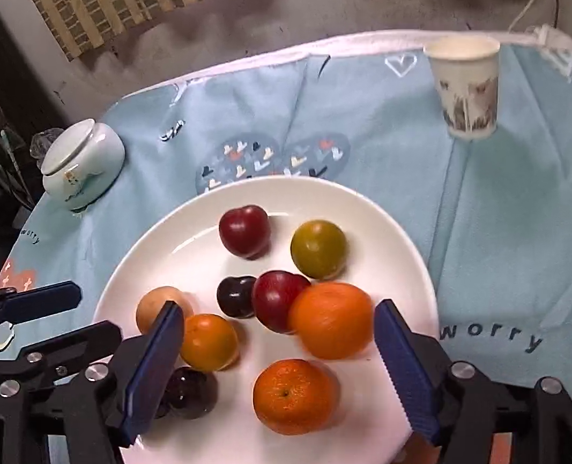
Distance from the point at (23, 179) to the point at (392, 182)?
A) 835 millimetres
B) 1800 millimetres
B) 1800 millimetres
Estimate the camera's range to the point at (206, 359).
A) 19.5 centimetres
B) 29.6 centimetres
A) 19.5 centimetres
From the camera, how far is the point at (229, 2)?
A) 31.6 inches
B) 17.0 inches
A) 31.6 inches
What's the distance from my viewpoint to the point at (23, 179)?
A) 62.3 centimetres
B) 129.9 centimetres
B) 129.9 centimetres
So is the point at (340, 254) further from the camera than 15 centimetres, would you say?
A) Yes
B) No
A) Yes
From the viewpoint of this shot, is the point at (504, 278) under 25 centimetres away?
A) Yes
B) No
A) Yes
